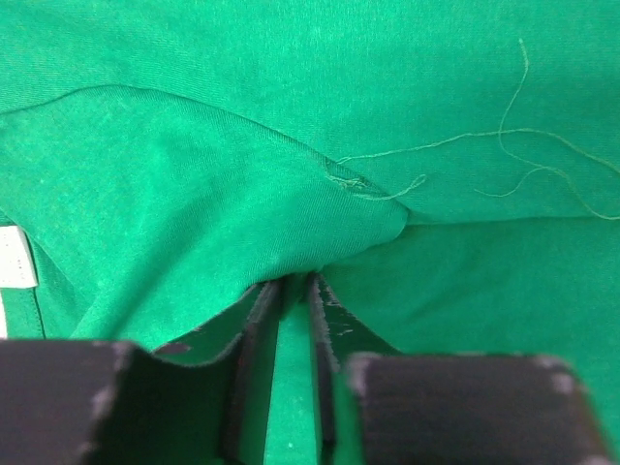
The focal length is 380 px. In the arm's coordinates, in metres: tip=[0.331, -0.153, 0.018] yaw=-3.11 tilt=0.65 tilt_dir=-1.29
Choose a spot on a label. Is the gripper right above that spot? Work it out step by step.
Label: pixel (17, 273)
Going straight down, the gripper lands at: (293, 279)
Error right in the picture ≈ -0.142 m
Error up in the picture ≈ -0.013 m
Picture right, in the arm's axes = (cos(yaw), sin(yaw)) = (cos(-3.11), sin(-3.11)) = (-1.000, -0.032)
Picture up, in the arm's axes = (-sin(yaw), cos(yaw)) = (0.032, -1.000)
Move = error right × picture right + error up × picture up = -0.142 × (-1.000, -0.032) + (-0.013) × (0.032, -1.000) = (0.142, 0.018) m
Goal = tip + move = (0.331, -0.153) + (0.142, 0.018) = (0.473, -0.135) m
Length of the move = √(0.142² + 0.018²) = 0.143 m
Lined up (within 0.02 m)? 0.143 ≥ 0.02, so no
